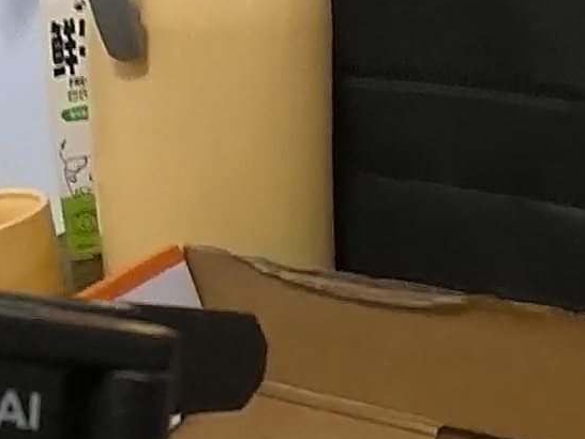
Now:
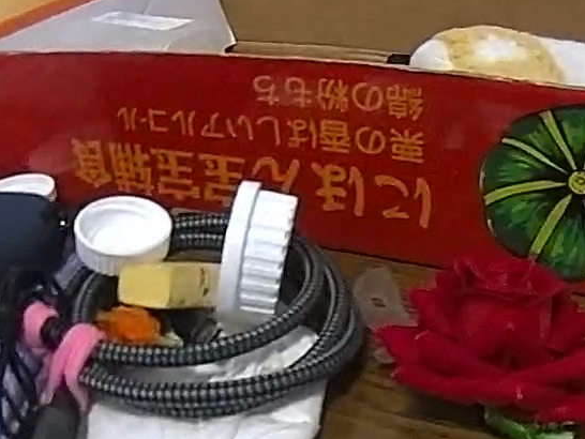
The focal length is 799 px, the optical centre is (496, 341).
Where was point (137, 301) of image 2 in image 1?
out of view
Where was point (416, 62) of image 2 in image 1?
out of view
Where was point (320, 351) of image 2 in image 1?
out of view
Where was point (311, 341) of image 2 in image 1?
out of view
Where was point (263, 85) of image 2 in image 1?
out of view
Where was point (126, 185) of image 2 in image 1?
out of view
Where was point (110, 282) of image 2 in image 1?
out of view
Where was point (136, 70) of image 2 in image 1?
out of view
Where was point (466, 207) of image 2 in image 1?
out of view
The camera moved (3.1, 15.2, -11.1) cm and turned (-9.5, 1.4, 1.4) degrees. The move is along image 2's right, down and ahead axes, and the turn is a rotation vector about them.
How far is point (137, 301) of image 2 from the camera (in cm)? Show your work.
In image 1: out of view, so can't triangulate
Depth by eye ≈ 20.2 cm
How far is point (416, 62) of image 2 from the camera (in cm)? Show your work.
In image 1: out of view, so can't triangulate
Depth by eye ≈ 30.5 cm
